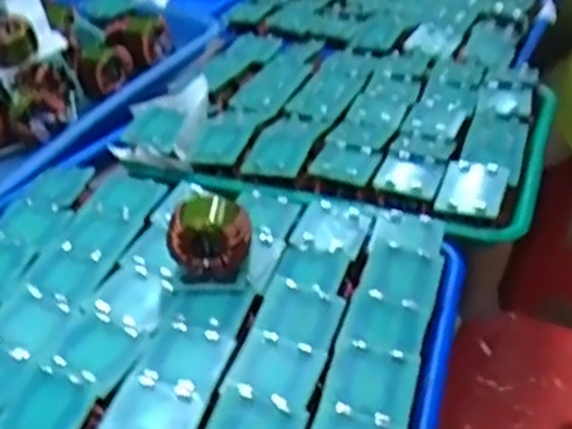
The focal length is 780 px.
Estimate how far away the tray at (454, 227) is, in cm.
67.9
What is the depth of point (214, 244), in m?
0.456
